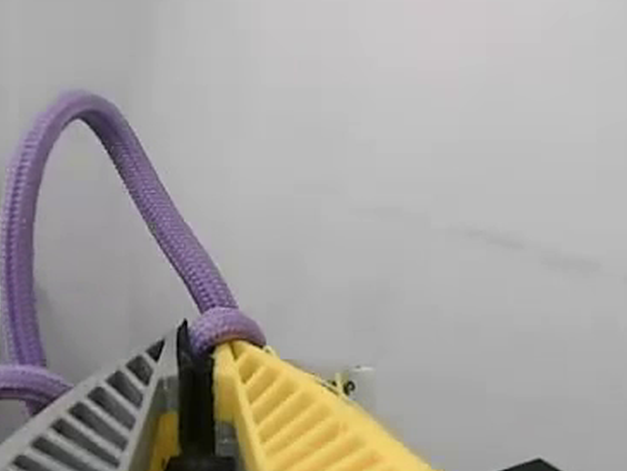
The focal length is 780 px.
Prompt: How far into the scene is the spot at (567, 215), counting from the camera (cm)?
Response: It's roughly 81.7 centimetres from the lens.

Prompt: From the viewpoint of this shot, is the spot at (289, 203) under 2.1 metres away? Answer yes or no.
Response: yes

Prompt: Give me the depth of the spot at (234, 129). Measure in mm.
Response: The spot at (234, 129) sits about 1298 millimetres away.

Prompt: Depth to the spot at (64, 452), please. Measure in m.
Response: 0.097 metres from the camera.

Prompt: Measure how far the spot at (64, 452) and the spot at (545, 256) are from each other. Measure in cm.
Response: They're about 79.2 centimetres apart.

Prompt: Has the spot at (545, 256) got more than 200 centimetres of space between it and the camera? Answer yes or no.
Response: no

